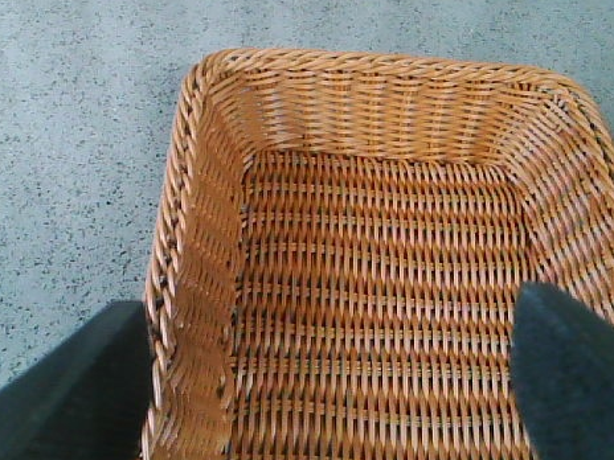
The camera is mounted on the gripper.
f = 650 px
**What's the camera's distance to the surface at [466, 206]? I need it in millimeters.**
396 millimeters.

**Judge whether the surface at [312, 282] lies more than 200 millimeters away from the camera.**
Yes.

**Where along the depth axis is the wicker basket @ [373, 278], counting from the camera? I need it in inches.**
14.5 inches.

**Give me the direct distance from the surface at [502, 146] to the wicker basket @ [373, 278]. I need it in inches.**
5.0 inches.

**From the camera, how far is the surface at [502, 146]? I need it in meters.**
0.409 meters.

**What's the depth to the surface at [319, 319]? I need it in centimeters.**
35.3 centimeters.

